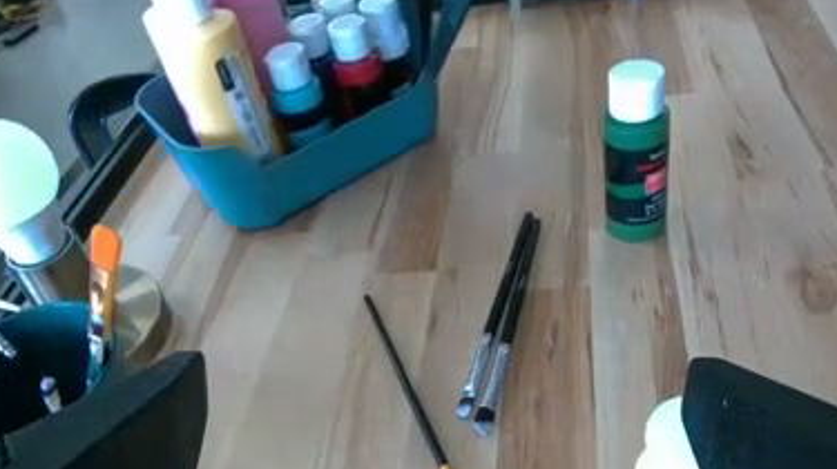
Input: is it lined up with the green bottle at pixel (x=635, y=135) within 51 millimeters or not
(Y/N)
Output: N
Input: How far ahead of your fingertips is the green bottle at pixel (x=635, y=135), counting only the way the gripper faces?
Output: ~274 millimeters
